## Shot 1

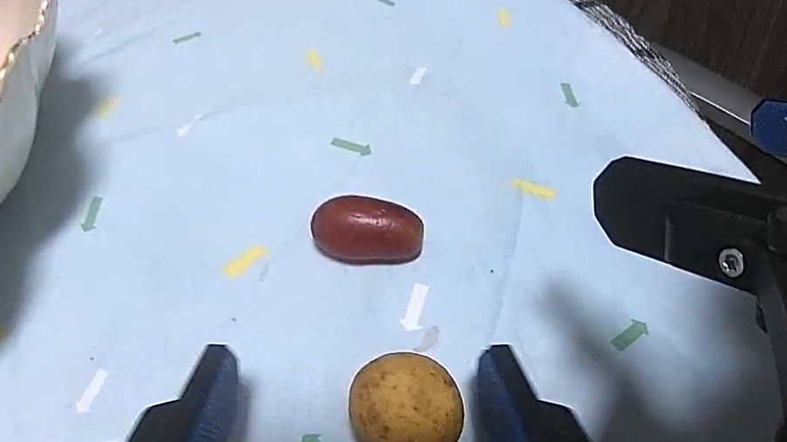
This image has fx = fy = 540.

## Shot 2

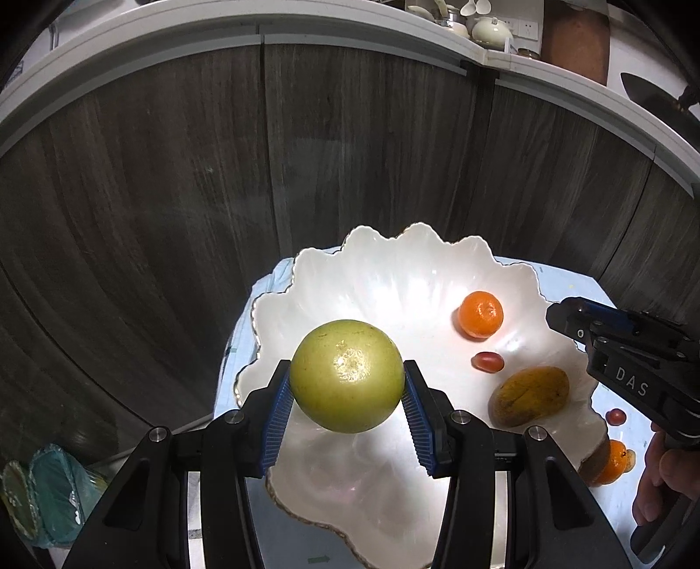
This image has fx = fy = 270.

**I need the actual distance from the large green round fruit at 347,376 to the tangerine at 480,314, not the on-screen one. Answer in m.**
about 0.182 m

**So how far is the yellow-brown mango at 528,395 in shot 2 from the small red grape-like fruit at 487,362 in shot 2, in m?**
about 0.053 m

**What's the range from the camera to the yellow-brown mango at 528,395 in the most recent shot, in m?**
about 0.165 m

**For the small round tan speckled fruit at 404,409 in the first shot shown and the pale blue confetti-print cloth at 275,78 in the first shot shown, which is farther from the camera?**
the pale blue confetti-print cloth

